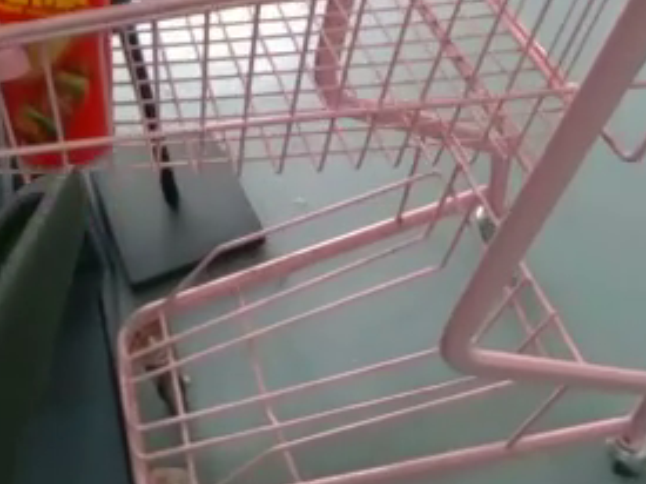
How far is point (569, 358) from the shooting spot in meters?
1.07

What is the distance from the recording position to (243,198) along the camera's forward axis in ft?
4.22

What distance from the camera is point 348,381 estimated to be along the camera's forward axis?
106.3 centimetres

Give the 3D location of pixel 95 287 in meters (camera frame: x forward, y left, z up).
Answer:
(1.017, 0.299, -0.060)

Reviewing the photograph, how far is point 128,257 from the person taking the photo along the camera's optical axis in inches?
46.12

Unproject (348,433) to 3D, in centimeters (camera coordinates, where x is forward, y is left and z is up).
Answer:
(101.0, -3.3, -24.7)

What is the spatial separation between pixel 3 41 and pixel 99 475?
24.50 inches

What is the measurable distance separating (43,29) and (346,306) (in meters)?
0.81

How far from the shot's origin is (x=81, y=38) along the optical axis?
399 millimetres

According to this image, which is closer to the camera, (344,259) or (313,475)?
(313,475)

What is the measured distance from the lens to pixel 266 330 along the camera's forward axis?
109.3cm

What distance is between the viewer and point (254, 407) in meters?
1.04

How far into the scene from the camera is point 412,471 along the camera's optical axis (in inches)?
33.41

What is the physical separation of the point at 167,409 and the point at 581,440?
50.6cm

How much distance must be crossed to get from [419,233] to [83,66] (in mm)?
831

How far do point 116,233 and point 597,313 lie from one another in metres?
0.73

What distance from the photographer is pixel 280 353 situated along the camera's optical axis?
108.5 centimetres

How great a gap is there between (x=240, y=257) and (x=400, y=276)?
0.838ft

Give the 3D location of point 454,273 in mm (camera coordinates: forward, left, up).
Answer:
(1166, -196, -48)
